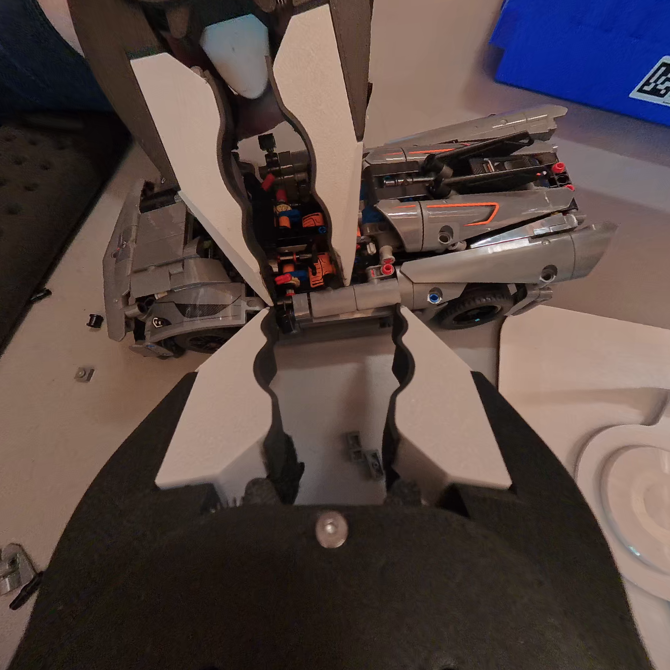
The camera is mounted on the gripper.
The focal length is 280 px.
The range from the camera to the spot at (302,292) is 0.163 m.
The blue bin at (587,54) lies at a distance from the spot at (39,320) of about 0.478 m.
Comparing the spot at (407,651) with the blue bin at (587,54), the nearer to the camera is the spot at (407,651).
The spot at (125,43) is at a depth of 0.096 m.
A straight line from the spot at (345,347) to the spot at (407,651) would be 0.158 m long.
